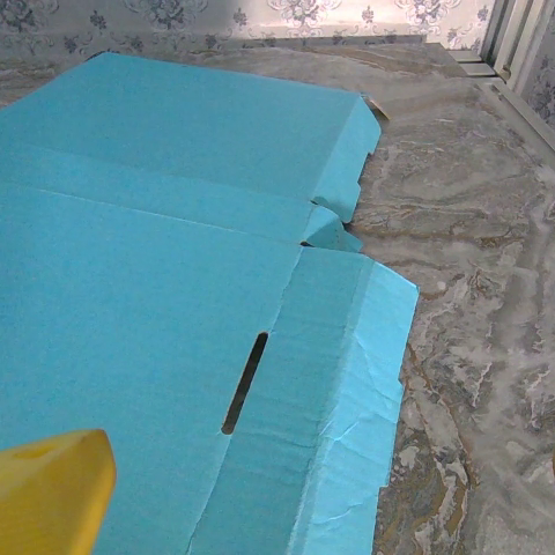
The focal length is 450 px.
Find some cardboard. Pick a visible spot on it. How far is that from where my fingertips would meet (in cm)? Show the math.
Where the fingertips would meet: at (335, 449), depth ≈ 9.3 cm
Cardboard: at (244, 132), depth ≈ 26.1 cm
Ahead = object depth - fingertip depth = 26.1 - 9.3 = 16.8 cm
Right of the fingertips ≈ -5.1 cm
Down from the fingertips ≈ -12.0 cm
Distance = √(ahead² + right² + down²) = √(16.8² + (-5.1)² + (-12.0)²) = 21.3 cm
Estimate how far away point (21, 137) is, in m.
0.238
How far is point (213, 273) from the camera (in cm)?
18.5
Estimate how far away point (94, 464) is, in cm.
8.8
